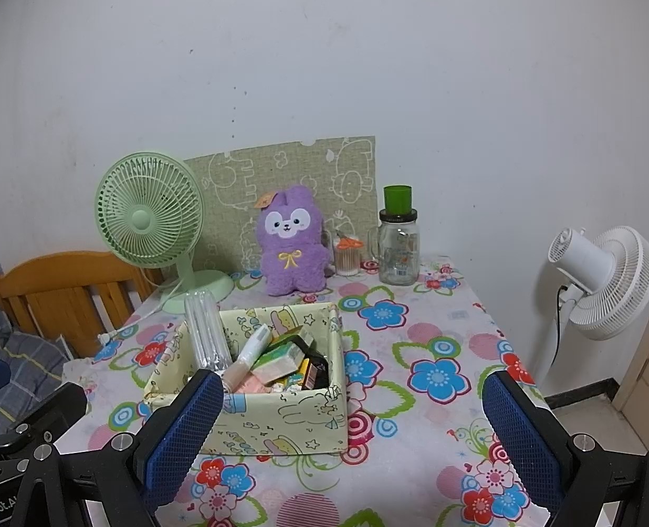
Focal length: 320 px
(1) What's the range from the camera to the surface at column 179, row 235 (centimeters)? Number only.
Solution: 53
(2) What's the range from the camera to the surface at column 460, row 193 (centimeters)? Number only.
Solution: 68
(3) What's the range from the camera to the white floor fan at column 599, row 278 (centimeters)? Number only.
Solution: 52
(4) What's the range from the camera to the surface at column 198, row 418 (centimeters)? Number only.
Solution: 9
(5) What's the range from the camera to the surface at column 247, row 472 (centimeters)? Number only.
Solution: 28
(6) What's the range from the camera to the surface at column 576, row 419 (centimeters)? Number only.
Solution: 90
